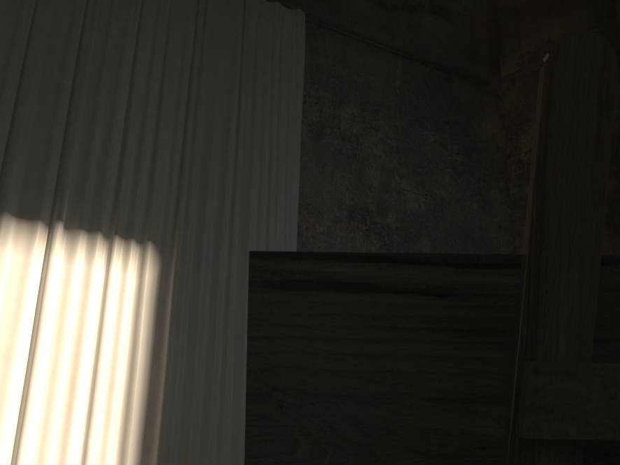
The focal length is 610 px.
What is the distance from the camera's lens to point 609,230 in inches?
382

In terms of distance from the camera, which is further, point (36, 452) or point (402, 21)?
point (402, 21)

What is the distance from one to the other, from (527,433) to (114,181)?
7779 mm

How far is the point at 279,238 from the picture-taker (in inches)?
326

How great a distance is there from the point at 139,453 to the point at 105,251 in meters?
2.39

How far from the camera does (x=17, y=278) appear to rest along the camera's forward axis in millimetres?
6721

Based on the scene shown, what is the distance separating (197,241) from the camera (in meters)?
7.78

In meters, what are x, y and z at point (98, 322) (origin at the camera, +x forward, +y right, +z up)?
(6.91, -2.41, -1.01)

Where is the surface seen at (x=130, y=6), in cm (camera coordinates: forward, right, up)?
(868, -237, 294)

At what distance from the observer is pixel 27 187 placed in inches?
282

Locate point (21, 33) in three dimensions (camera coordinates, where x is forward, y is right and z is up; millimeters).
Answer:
(7913, -3495, 2368)

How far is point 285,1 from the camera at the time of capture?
1016 centimetres

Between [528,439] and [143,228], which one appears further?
[143,228]

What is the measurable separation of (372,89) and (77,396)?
21.5 ft

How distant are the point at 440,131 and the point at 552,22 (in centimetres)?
315

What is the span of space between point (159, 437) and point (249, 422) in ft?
22.0

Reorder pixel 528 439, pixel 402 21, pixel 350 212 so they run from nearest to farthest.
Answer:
pixel 528 439 → pixel 350 212 → pixel 402 21

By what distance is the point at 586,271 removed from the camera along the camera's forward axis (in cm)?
39

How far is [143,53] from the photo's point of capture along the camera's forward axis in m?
8.50

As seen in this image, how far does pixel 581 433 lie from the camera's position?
360mm

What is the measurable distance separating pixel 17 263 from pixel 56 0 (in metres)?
3.56

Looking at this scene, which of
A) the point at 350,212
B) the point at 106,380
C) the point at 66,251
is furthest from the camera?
the point at 350,212
